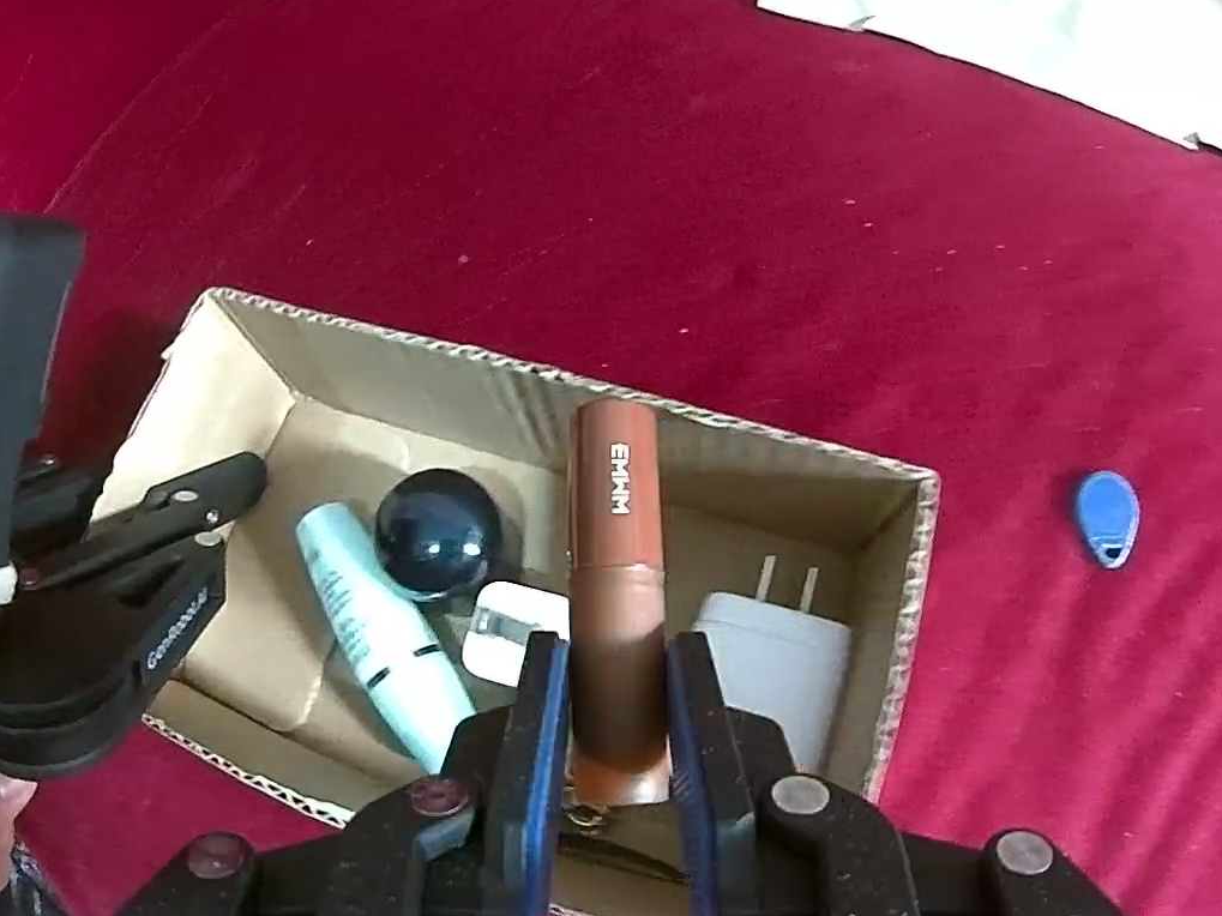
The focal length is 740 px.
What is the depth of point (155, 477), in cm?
19.3
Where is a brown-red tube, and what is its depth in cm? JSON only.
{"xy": [620, 760], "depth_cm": 11.3}
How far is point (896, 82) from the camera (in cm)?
28.2
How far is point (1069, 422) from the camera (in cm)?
22.5
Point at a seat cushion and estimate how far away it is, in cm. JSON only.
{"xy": [740, 186], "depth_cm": 27.0}
